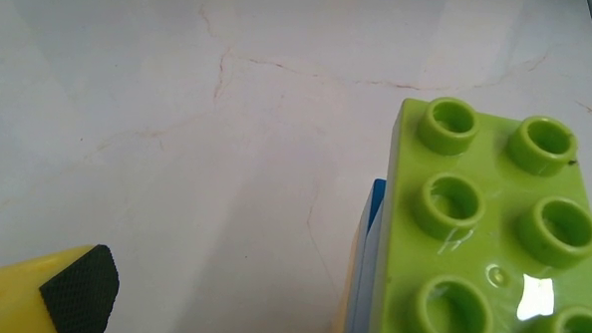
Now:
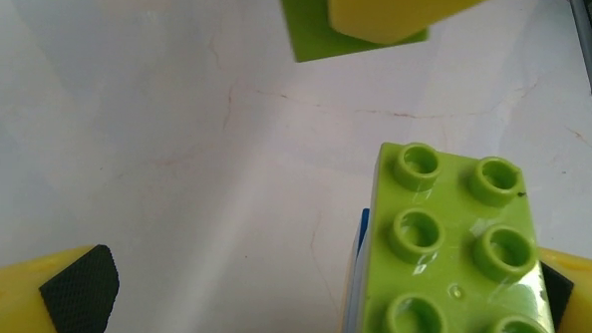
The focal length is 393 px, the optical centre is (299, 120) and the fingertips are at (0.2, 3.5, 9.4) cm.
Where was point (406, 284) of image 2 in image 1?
[439, 265]
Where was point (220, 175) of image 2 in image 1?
[211, 148]
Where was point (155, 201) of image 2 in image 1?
[140, 175]
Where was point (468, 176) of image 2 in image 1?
[509, 139]
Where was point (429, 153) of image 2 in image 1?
[462, 109]
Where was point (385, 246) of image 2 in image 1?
[409, 219]
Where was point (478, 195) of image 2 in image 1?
[522, 162]
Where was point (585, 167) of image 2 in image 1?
out of view
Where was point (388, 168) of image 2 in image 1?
[412, 128]
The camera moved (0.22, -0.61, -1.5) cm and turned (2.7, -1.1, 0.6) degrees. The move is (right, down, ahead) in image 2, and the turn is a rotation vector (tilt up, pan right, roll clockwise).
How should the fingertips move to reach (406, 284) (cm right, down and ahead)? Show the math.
In image 1: (439, 265)
Lens distortion: small
Without the rotation = (439, 265) rotated by (-2.7, 1.1, -0.6) degrees = (452, 286)
Shift in x = 452 - 406 = 46 px
Pixels from centre = 452 - 299 = 153 px
Depth = (focal length × move right - pixels from centre × move ahead) / shift = (393 × 0.22 - 153 × (-1.5)) / 46 = (86.46 - (-229.5)) / 46 = 315.96 / 46 = 6.9 cm
Right of the camera = (x - centre x) × depth / focal length = (406 - 299) × 6.9 / 393 = 1.9 cm
Down from the camera = (y - centre y) × depth / focal length = (284 - 120) × 6.9 / 393 = 2.9 cm
Offset = (right, down, depth) - fingertips = (1.9, 2.9, 6.9) - (0.2, 3.5, 9.4) = (1.7, -0.6, -2.5) cm
Between the fingers? maybe
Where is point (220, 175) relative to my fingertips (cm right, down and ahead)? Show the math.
In image 1: (211, 148)
Lens distortion: small
Without the rotation = (211, 148) rotated by (-2.7, 1.1, -0.6) degrees = (219, 167)
Shift in y = 167 - 175 = -8 px, too small to triangulate
Depth by eye ≈ 21.0 cm
Right of the camera = (x - centre x) × depth / focal length = (220 - 299) × 21.0 / 393 = -4.2 cm
Down from the camera = (y - centre y) × depth / focal length = (175 - 120) × 21.0 / 393 = 2.9 cm
Offset = (right, down, depth) - fingertips = (-4.2, 2.9, 21.0) - (0.2, 3.5, 9.4) = (-4.4, -0.6, 11.6) cm
Between the fingers? no
